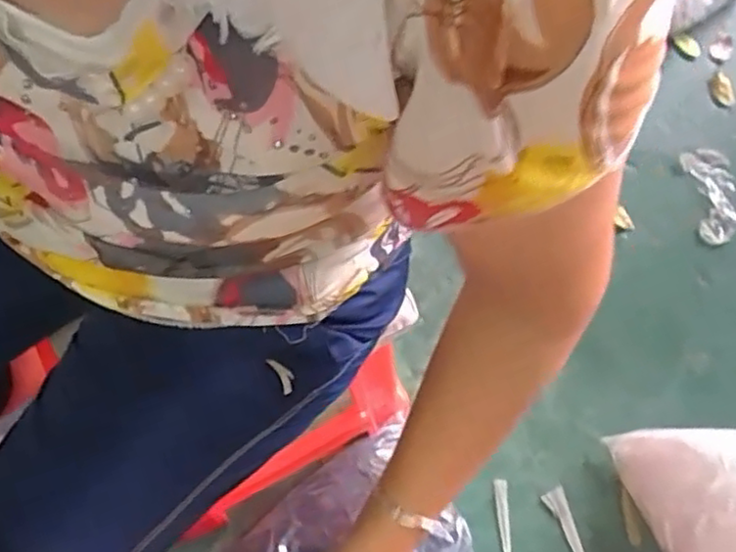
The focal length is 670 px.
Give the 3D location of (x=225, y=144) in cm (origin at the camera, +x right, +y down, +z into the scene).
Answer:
(-5.2, -4.8, 24.5)

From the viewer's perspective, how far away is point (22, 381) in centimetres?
61.6

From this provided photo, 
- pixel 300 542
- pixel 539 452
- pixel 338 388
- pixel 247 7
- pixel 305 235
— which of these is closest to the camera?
pixel 247 7

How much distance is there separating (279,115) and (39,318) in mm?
451

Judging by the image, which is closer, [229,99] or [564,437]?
[229,99]

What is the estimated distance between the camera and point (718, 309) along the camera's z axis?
115.7cm

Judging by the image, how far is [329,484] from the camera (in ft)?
2.901

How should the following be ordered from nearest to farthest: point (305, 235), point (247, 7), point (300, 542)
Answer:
point (247, 7)
point (305, 235)
point (300, 542)

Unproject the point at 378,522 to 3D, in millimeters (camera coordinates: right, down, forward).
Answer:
(6, 157, 421)

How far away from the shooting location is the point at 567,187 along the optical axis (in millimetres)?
247

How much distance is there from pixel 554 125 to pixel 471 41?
51 millimetres

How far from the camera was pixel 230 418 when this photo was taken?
0.417 meters

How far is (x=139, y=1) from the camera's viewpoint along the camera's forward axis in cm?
20.4

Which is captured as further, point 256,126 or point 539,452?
point 539,452

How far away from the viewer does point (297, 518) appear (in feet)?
2.800

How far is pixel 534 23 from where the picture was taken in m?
0.176

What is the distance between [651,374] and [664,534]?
23.7 centimetres

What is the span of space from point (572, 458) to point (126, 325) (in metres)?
0.745

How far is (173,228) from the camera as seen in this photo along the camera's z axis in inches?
11.88

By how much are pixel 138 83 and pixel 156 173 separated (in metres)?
0.057

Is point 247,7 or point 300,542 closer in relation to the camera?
point 247,7

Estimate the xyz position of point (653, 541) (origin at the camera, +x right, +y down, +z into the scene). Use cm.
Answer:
(39.8, 37.2, 93.5)

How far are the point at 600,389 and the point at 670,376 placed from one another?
0.389ft
